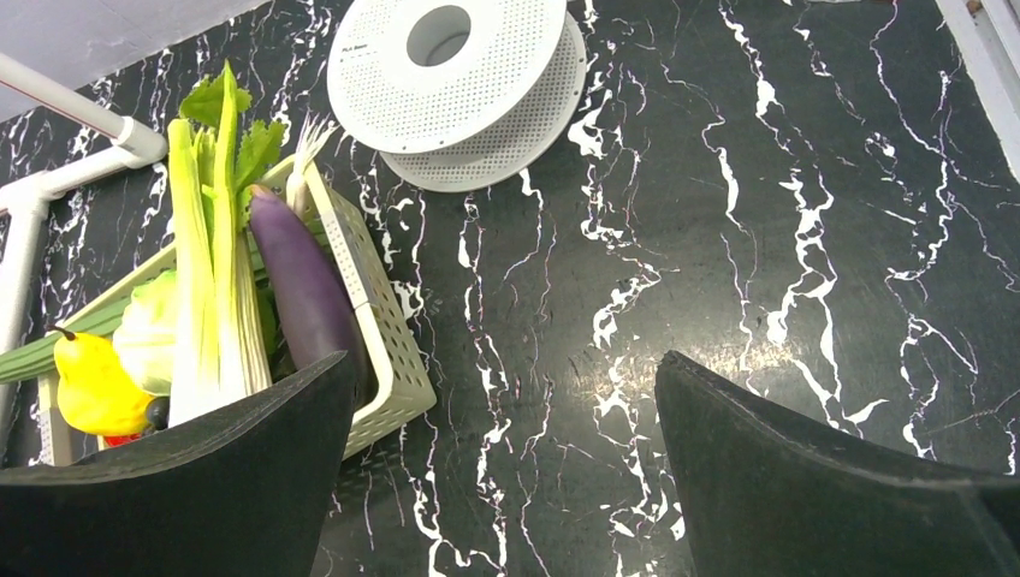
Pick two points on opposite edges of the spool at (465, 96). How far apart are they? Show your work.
True size ≈ 19.7 cm
Edges: (330, 96), (580, 96)
Size in the image = 580 - 330 = 250 px
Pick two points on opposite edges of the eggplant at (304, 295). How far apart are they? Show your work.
True size ≈ 4.3 cm
Edges: (277, 304), (342, 283)
Size in the image = √((342 - 277)² + (304 - 283)²) = 68 px
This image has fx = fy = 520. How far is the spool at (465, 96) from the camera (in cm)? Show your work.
Distance from the camera = focal length × true size / size in the image = 520 × 19.7 / 250 = 41.0 cm
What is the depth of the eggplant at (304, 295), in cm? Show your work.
Distance from the camera = focal length × true size / size in the image = 520 × 4.3 / 68 = 32.9 cm
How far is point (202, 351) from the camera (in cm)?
30.4
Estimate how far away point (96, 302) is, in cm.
42.0
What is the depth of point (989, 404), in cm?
27.3
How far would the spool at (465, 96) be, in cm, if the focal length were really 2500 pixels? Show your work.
Distance from the camera = focal length × true size / size in the image = 2500 × 19.7 / 250 = 197.0 cm
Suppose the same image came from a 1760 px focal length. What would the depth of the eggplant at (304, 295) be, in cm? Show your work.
Distance from the camera = focal length × true size / size in the image = 1760 × 4.3 / 68 = 111.3 cm
